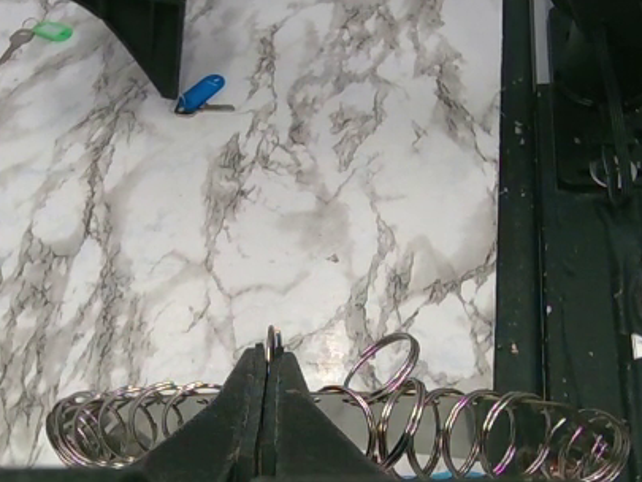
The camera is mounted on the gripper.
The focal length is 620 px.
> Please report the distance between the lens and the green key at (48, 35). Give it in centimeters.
64.0 cm.
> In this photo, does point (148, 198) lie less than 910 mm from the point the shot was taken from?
Yes.
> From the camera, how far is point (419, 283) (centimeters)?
41.1 cm.
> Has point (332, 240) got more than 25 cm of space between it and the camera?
Yes.
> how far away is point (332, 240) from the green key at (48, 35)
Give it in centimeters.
40.8 cm.
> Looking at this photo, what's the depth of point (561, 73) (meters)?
0.483 m.
